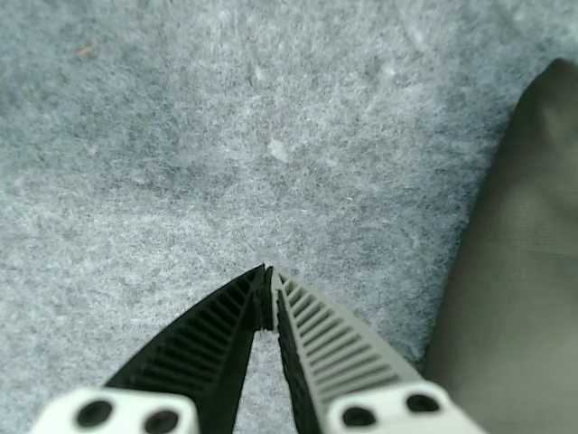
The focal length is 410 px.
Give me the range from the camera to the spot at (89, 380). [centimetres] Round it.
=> The camera is 18 centimetres from the spot at (89, 380).
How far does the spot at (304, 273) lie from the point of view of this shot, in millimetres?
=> Looks like 148 millimetres.
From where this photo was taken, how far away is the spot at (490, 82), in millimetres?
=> Close to 116 millimetres.
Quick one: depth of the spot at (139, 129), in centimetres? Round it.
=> Maybe 13 centimetres.
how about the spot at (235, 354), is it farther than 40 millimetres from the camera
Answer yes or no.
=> yes
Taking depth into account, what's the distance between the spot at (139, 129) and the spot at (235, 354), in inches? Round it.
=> It comes to 3 inches.
